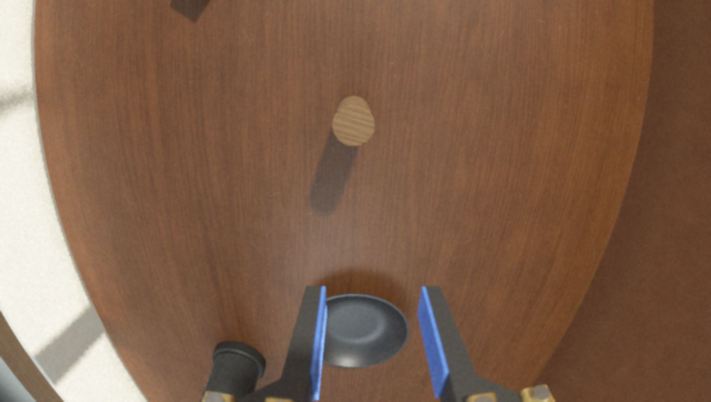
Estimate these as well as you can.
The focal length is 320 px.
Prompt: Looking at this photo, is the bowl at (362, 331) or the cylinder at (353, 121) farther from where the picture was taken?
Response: bowl

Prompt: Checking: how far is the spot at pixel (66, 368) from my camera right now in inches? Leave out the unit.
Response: 14.4

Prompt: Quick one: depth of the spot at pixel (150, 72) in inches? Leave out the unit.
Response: 11.5

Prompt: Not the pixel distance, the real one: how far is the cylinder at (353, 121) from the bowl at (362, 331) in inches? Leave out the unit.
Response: 12.2

